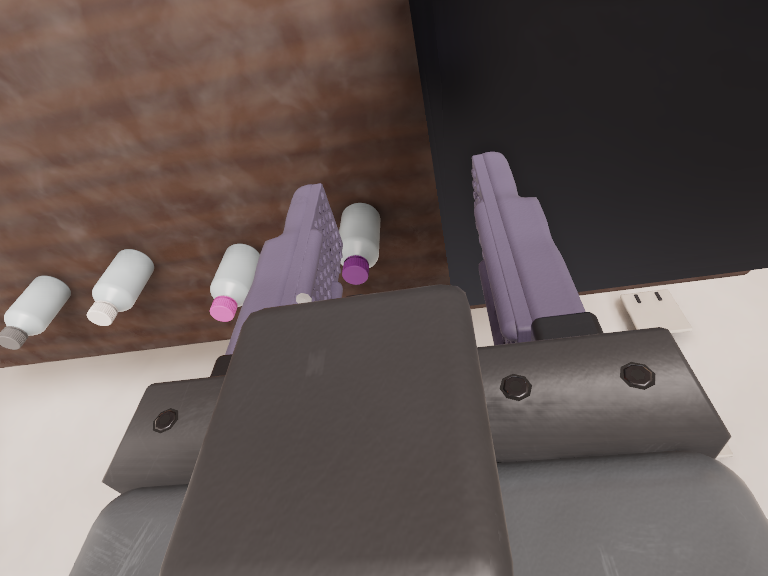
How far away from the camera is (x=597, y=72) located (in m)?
0.168

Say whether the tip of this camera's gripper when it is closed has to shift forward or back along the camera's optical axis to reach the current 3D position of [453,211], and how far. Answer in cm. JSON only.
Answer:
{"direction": "forward", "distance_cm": 6.0}

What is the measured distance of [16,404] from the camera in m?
1.296

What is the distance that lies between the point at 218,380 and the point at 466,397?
55 millimetres

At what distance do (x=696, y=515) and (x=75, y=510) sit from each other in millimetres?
1312

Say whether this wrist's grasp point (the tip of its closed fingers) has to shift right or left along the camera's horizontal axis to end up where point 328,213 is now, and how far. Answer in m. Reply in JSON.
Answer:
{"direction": "left", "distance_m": 0.026}

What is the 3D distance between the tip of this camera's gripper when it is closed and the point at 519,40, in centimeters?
7.6

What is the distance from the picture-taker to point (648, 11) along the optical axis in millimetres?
154

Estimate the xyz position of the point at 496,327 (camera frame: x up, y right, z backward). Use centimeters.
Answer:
(-1.1, 3.1, -11.8)

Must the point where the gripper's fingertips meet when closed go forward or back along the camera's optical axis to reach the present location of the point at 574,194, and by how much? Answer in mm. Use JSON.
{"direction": "forward", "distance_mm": 52}

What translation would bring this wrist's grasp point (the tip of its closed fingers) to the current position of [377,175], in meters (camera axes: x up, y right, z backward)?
(0.098, -0.014, -0.337)

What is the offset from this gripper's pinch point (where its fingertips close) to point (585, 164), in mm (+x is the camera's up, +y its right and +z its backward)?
(26, 85, -41)

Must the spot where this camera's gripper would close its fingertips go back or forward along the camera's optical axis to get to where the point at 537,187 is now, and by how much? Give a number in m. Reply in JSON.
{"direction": "forward", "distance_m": 0.049}

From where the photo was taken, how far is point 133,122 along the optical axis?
455 mm

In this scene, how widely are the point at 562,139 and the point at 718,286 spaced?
1.155 m

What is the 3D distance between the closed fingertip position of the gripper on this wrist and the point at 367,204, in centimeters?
36.8

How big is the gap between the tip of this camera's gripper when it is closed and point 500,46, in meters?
0.072

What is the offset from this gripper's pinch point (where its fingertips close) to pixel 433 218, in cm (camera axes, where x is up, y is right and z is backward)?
(5.5, 5.4, -37.7)

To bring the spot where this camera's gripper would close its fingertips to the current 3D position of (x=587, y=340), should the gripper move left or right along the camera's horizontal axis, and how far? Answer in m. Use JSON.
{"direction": "right", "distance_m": 0.027}

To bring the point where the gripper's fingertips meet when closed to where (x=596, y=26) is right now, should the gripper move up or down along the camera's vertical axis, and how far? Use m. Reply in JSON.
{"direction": "up", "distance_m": 0.065}
